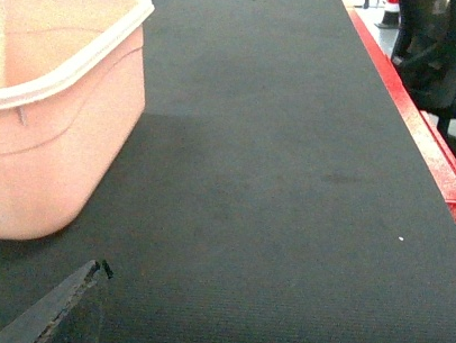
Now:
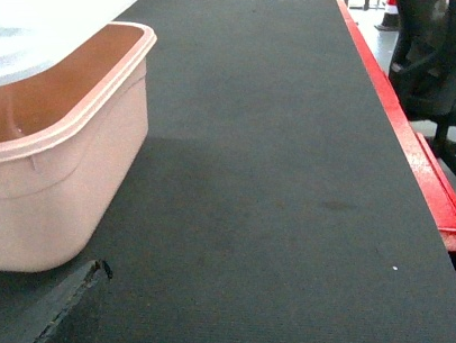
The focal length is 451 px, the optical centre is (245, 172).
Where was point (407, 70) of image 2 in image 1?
[408, 62]
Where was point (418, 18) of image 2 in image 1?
[419, 11]
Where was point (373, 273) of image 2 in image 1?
[378, 244]
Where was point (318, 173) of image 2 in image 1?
[320, 149]
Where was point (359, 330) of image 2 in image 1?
[365, 299]
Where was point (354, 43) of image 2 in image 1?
[355, 29]
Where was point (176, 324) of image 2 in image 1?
[172, 293]
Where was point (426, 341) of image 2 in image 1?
[435, 310]
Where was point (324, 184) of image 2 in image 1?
[326, 159]
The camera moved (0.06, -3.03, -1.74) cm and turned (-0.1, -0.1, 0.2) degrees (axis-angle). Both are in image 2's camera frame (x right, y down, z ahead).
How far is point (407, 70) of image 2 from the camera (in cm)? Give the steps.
Same point in image 1: (408, 62)
Lens distortion: small
Without the rotation = (408, 62) rotated by (0.1, 0.1, -0.2) degrees = (409, 61)
Parallax in y = 61 - 70 = -9 px, too small to triangulate
Estimated depth ≈ 171.2 cm
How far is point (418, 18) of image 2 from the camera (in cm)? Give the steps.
Same point in image 1: (419, 11)
Lens distortion: small
Without the rotation = (419, 11) rotated by (0.1, 0.1, -0.2) degrees = (419, 9)
Parallax in y = 9 - 18 = -9 px, too small to triangulate
Estimated depth ≈ 165.9 cm
